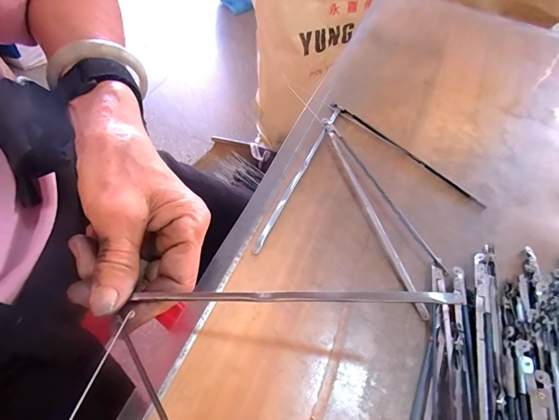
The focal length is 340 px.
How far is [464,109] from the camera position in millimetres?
364

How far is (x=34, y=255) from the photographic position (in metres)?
0.27

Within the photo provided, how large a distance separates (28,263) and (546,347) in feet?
1.18

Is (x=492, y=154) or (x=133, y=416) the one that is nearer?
(x=133, y=416)

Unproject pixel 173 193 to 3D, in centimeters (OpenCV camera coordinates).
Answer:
(-6.3, -1.0, 20.1)

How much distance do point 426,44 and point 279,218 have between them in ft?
1.03

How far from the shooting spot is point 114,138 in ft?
0.66

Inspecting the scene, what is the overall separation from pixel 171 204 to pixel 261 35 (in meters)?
0.71

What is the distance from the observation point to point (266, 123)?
101.4cm

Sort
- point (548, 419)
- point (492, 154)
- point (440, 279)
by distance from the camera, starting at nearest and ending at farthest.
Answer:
point (548, 419), point (440, 279), point (492, 154)

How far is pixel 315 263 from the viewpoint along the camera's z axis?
249 millimetres

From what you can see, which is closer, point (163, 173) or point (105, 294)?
point (105, 294)

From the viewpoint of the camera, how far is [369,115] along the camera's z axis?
0.34m

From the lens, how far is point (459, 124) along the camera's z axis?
0.35 metres

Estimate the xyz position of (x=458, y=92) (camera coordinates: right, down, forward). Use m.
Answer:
(0.202, -0.132, 0.382)

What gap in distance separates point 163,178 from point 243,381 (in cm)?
13.0

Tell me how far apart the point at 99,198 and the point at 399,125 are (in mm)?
276

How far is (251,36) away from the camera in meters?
1.48

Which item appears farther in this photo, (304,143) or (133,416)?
(304,143)

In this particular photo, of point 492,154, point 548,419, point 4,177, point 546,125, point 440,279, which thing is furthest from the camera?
point 546,125

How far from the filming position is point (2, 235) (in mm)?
260

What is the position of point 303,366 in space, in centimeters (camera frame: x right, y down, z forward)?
(1.5, 9.6, 20.8)

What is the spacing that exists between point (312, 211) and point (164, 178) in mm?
121
